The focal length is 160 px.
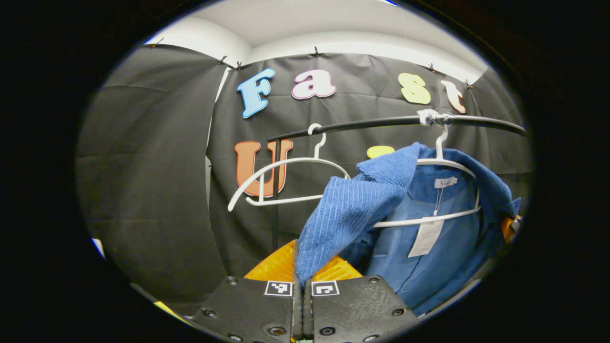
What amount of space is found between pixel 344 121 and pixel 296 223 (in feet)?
1.83

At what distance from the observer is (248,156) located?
707 mm

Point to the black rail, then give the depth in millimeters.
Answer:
[361, 125], 247 millimeters

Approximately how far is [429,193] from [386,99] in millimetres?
614

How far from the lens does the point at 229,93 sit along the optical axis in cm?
74.2

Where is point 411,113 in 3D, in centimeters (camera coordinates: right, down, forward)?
(49.4, -31.9, 51.7)

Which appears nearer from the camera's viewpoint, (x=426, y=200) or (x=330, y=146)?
(x=426, y=200)

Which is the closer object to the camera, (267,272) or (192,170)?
(267,272)

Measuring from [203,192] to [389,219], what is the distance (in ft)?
2.67

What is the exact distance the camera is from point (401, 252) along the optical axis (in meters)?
0.17

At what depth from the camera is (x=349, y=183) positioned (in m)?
0.13

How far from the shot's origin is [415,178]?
0.568ft

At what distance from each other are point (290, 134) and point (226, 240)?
0.81m

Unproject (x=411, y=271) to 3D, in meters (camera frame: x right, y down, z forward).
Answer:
(0.189, 0.195, 0.164)

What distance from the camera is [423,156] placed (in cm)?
16.4

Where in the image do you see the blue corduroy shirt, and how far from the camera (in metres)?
(429, 224), 0.161 metres

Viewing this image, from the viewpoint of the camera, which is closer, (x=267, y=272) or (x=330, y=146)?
(x=267, y=272)

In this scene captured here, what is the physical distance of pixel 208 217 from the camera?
0.67m

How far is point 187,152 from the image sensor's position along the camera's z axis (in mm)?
595

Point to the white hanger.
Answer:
[442,161]
